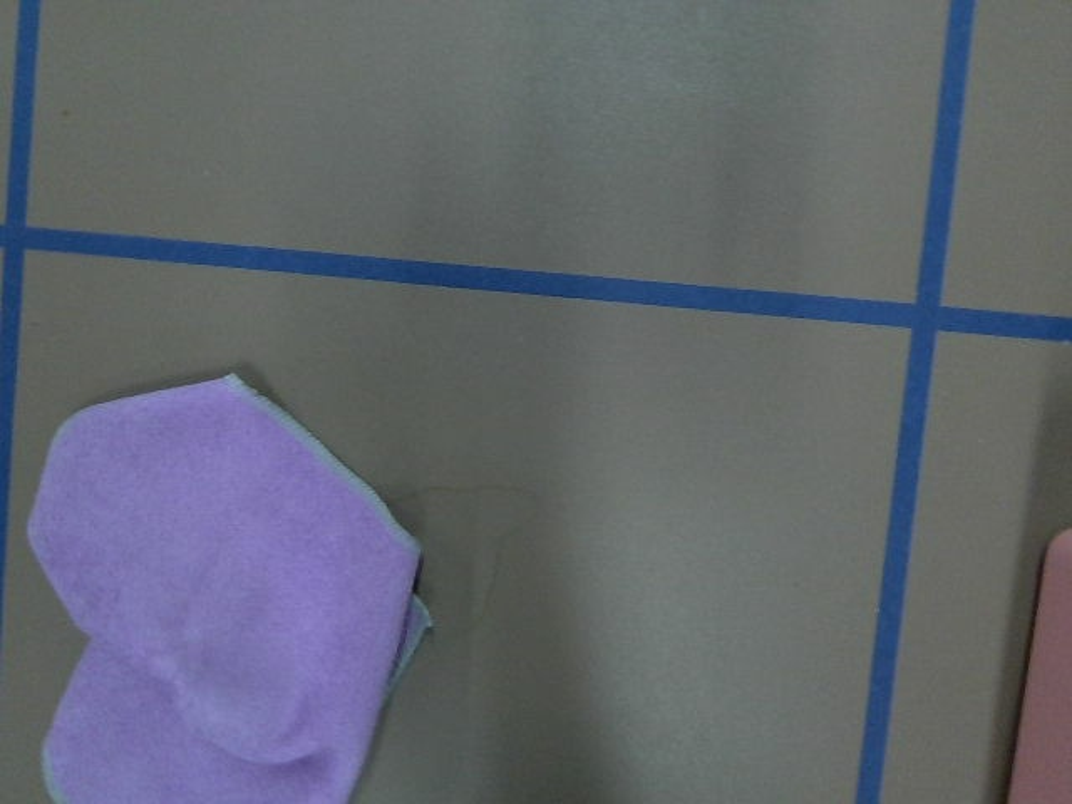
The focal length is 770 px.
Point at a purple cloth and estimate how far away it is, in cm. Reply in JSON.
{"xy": [231, 573], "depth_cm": 34.1}
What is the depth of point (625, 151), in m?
0.33
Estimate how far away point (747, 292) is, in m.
0.33
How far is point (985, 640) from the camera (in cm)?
32.4
